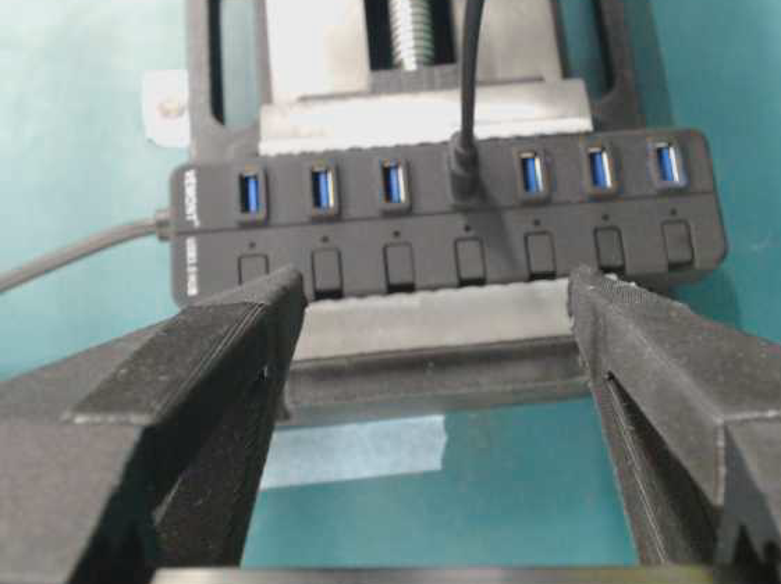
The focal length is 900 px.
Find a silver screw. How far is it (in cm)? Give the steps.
Location: (419, 29)
Opposite edges: (388, 4), (427, 0)
Size in the image = sqrt((427 - 388)**2 + (4 - 0)**2) = 39 px
Real size ~ 1.3 cm
Depth = focal length * real size / size in the image = 900 * 1.3 / 39 = 30.0 cm
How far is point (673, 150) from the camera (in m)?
0.277
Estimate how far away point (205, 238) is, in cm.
26.2
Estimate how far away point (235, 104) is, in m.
0.335
